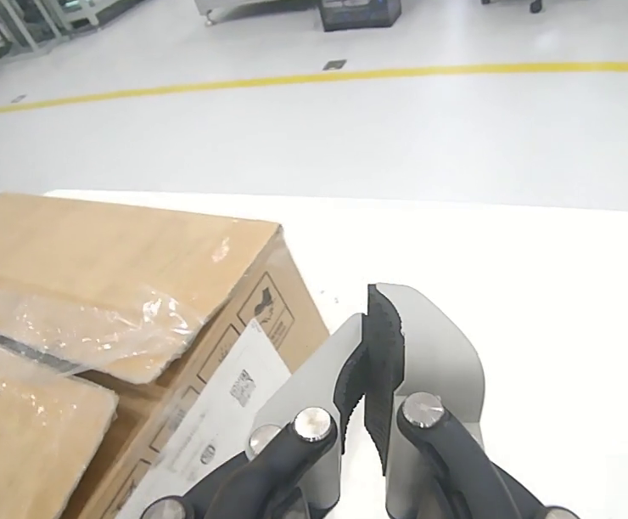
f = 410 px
[request] the depth at the spot at (277, 36)?
A: 9.1 meters
B: 2.9 meters
C: 5.2 meters
[reply] B
[request] Check which of the spot at (440, 35) and the spot at (524, 46) is farther from the camera.
A: the spot at (524, 46)
B: the spot at (440, 35)
[reply] B
[request] Checking: how far is the spot at (252, 37) from my camera right now?
A: 2.1 meters
B: 3.1 meters
[reply] B
[request] Does the gap between the lens and the spot at (592, 399) exceed 0.1 meters?
A: No
B: Yes
[reply] B
[request] How far away from the viewer does the spot at (49, 262) sit?
A: 0.4 meters
B: 0.3 meters
[reply] B
[request] What's the range from the camera to the spot at (87, 434)?
A: 0.2 meters
B: 0.4 meters
[reply] A
